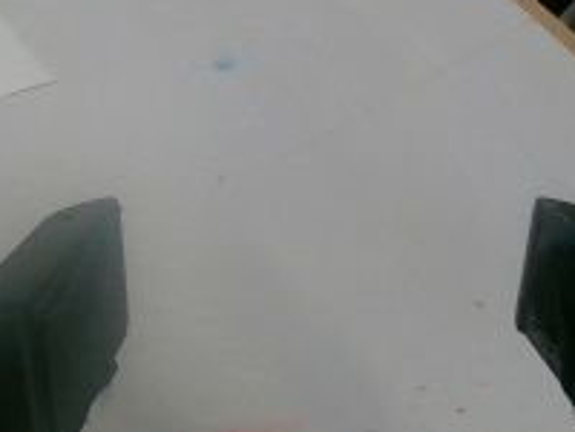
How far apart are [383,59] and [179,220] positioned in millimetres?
155

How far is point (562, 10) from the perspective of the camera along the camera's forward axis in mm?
1666

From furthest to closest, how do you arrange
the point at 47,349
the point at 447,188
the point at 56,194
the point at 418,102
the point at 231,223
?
the point at 418,102 → the point at 447,188 → the point at 231,223 → the point at 56,194 → the point at 47,349

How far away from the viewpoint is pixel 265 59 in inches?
9.99

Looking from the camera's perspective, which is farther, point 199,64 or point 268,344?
point 199,64

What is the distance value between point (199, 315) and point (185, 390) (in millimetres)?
22

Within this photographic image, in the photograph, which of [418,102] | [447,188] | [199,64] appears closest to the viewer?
[199,64]

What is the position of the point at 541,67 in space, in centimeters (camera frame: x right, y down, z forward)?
(15.1, -8.8, 37.4)

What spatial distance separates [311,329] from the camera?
182 millimetres

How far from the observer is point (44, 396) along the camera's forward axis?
0.068 meters

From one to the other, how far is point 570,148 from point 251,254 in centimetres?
21.4

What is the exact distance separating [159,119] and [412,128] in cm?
11.7

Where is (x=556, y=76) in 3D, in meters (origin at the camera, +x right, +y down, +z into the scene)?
(0.160, -0.083, 0.376)

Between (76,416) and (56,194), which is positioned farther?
(56,194)

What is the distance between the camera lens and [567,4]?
165.0 cm

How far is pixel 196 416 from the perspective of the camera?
0.151m

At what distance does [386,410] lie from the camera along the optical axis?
6.99 inches

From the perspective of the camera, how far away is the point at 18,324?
0.209 feet

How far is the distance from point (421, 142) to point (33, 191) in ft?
0.534

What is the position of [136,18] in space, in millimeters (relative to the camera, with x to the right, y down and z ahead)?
(-57, -74, 233)

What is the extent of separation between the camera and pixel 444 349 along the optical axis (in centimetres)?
20.2

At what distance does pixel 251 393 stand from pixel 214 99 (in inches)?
4.32
